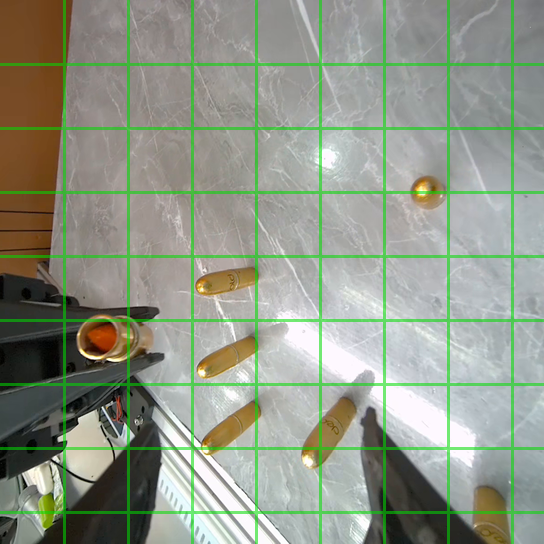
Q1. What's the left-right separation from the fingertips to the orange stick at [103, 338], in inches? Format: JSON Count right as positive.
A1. {"right_in": -2.6}

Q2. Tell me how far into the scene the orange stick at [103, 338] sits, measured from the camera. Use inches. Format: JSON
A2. {"answer_in": 4.9}

